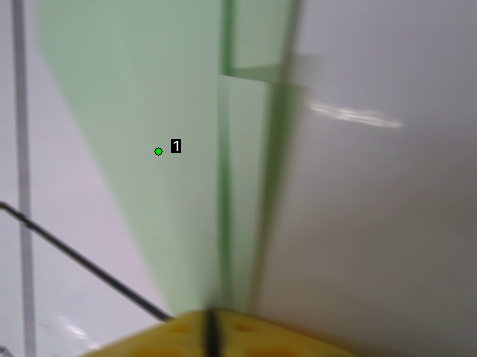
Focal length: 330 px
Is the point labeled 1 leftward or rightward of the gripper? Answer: left
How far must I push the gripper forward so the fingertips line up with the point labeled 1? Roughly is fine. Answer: 17 mm
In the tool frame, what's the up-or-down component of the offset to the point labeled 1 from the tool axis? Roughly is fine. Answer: 46 mm up
